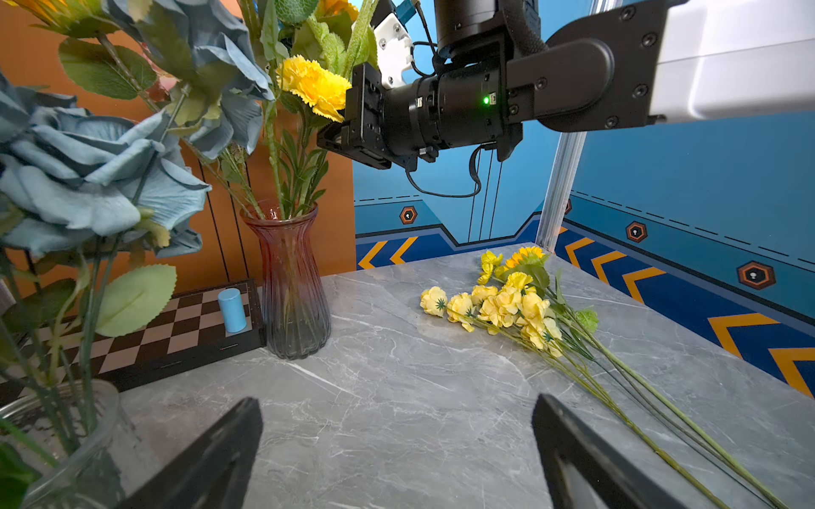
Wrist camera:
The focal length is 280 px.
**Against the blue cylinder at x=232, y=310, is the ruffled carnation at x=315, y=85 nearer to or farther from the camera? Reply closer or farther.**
closer

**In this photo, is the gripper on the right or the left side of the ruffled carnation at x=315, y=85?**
right

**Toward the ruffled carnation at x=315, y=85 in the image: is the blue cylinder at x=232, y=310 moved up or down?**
up

